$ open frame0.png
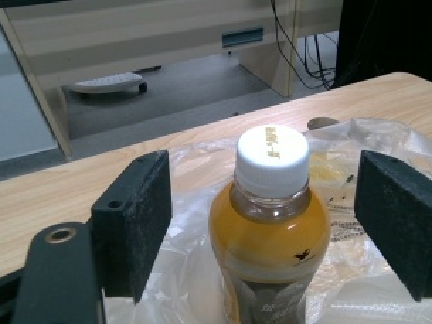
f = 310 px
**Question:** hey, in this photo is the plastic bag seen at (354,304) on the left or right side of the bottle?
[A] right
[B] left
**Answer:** A

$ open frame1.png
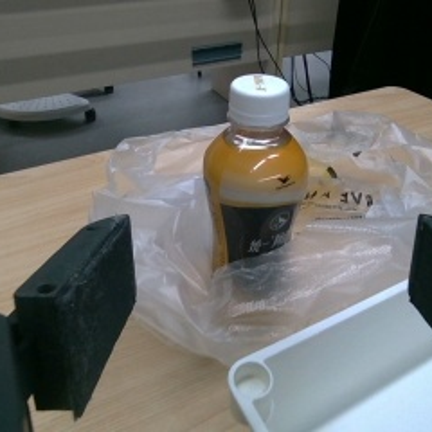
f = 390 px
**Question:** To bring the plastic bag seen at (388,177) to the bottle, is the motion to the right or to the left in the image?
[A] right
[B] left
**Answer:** B

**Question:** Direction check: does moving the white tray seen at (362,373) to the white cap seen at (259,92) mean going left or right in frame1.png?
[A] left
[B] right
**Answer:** A

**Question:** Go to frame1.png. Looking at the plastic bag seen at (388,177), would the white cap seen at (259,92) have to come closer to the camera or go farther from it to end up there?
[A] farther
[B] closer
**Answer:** A

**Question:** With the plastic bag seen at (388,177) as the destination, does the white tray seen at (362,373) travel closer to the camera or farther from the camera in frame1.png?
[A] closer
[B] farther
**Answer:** B

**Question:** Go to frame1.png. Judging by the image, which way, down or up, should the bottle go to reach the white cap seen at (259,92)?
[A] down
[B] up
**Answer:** B

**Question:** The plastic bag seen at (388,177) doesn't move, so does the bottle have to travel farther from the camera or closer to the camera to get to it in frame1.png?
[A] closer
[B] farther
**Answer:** B

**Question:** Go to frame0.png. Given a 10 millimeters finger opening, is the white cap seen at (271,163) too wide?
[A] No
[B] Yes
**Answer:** B

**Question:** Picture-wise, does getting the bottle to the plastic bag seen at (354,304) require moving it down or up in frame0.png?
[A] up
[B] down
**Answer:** B

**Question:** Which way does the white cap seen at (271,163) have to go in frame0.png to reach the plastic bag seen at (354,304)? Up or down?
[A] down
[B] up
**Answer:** A

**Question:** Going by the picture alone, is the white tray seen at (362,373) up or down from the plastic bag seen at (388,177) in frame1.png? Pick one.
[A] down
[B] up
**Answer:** A

